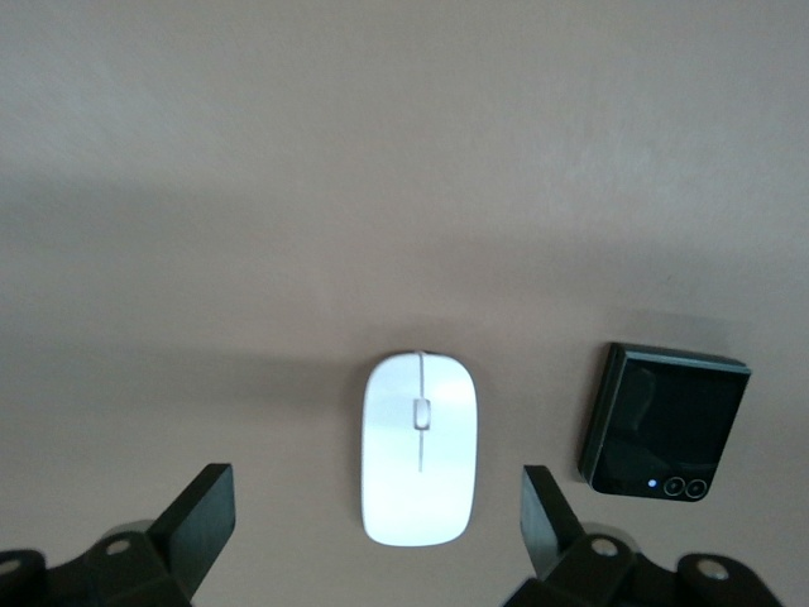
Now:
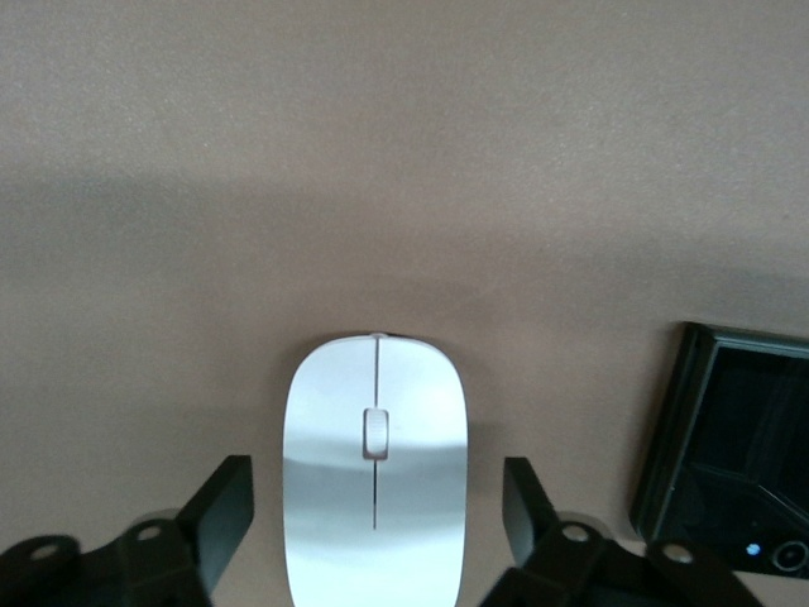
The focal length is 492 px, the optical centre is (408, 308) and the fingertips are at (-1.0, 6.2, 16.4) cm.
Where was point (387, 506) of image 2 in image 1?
[428, 458]
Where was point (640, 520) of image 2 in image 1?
[583, 467]
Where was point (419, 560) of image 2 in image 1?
[447, 491]
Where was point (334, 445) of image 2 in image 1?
[396, 422]
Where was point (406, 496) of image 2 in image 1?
[440, 452]
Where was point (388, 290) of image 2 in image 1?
[425, 324]
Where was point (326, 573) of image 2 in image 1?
[389, 501]
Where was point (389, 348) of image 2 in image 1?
[429, 362]
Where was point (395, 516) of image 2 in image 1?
[433, 464]
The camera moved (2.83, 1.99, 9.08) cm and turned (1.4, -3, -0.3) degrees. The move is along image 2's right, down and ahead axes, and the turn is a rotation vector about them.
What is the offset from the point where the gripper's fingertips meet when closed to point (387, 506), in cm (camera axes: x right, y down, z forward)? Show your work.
Same point in image 1: (428, 458)
Lens distortion: small
Without the rotation = (428, 458) rotated by (-1.4, 3, 0.3) degrees = (453, 472)
Parallax in x = 453 - 387 = 66 px
Pixels from centre = 453 - 408 = 45 px
Depth = (focal length * move right - pixels from centre * move ahead) / parallax = (492 * 2.83 - 45 * 9.08) / 66 = (1392.36 - 408.6) / 66 = 983.76 / 66 = 14.9 cm
Right of the camera = (x - centre x) * depth / focal length = (387 - 408) * 14.9 / 492 = -0.6 cm
Down from the camera = (y - centre y) * depth / focal length = (506 - 308) * 14.9 / 492 = 6.0 cm
From the fingertips = (right, down, depth) - fingertips = (-0.6, 6.0, 14.9) - (-1.0, 6.2, 16.4) = (0.4, -0.2, -1.5) cm
Between the fingers? yes
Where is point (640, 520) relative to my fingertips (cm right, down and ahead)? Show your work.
Same point in image 1: (583, 467)
Lens distortion: small
Without the rotation = (583, 467) rotated by (-1.4, 3, 0.3) degrees = (613, 485)
Parallax in y = 485 - 520 = -35 px
Pixels from centre = 485 - 308 = 177 px
Depth = (focal length * move down - pixels from centre * move ahead) / parallax = (492 * 1.99 - 177 * 9.08) / (-35) = (979.08 - 1607.16) / (-35) = -628.08 / (-35) = 17.9 cm
Right of the camera = (x - centre x) * depth / focal length = (640 - 408) * 17.9 / 492 = 8.4 cm
Down from the camera = (y - centre y) * depth / focal length = (520 - 308) * 17.9 / 492 = 7.7 cm
From the fingertips = (right, down, depth) - fingertips = (8.4, 7.7, 17.9) - (-1.0, 6.2, 16.4) = (9.4, 1.5, 1.5) cm
Between the fingers? no
